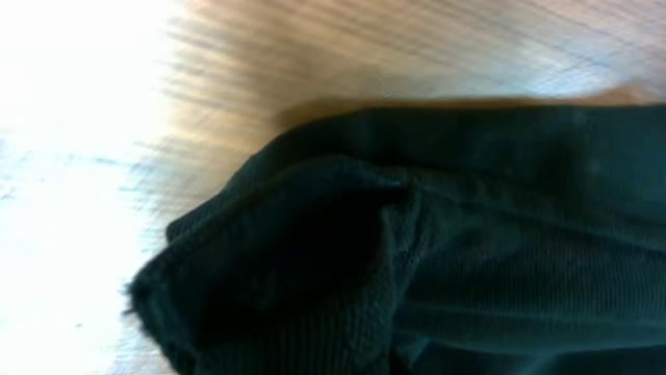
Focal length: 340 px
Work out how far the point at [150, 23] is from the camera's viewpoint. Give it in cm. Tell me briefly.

7.2cm or so.

